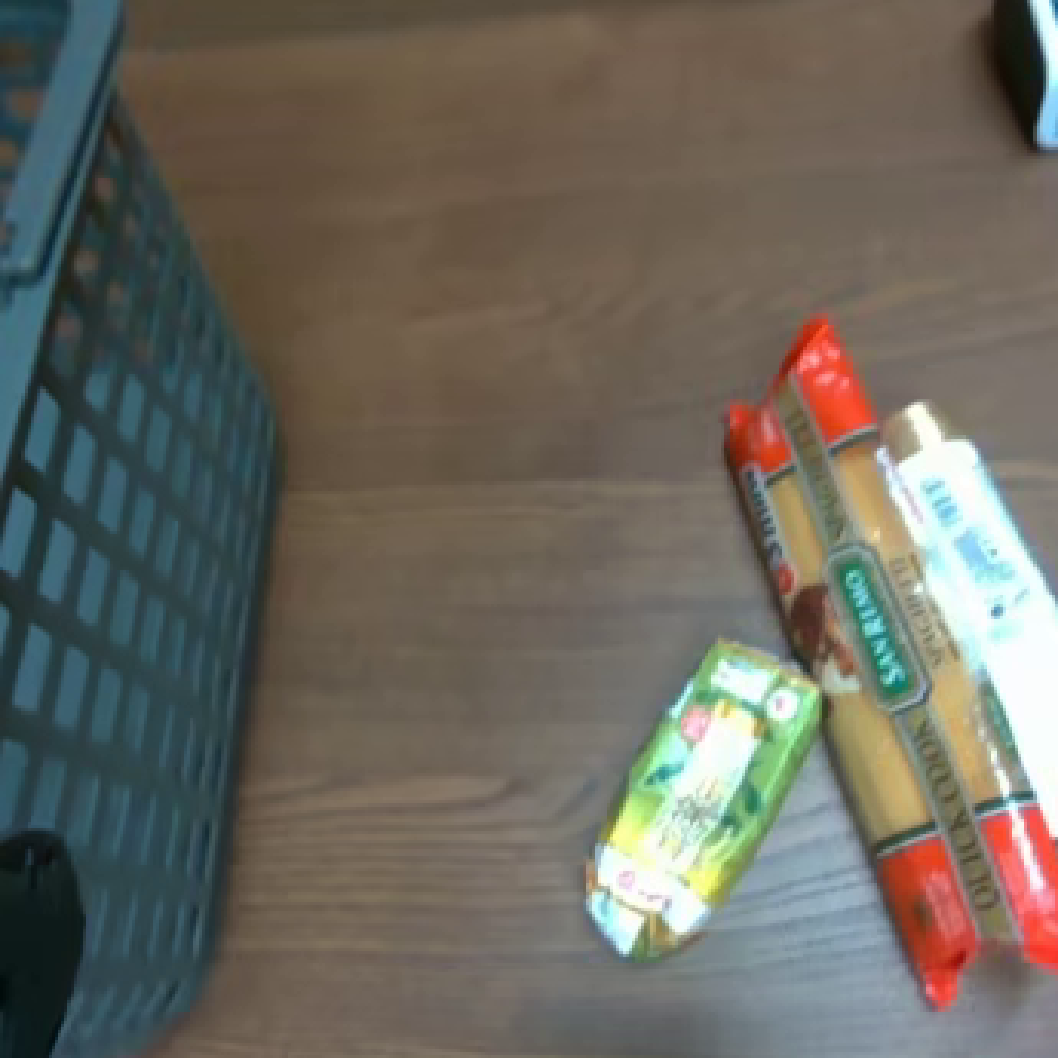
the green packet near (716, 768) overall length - 14 cm
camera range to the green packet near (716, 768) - 45 cm
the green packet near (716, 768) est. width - 6 cm
